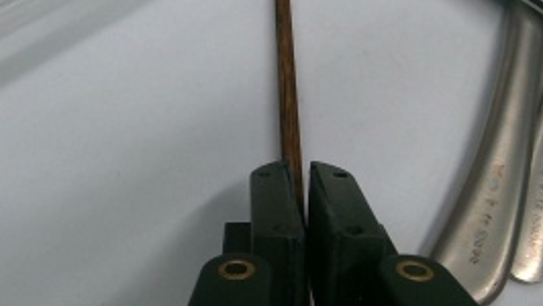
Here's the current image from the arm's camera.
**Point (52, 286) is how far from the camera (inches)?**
4.1 in.

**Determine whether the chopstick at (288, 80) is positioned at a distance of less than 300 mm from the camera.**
yes

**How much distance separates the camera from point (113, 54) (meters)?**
Approximately 0.136 m.

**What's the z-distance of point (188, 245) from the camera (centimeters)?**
Around 11.0 cm.

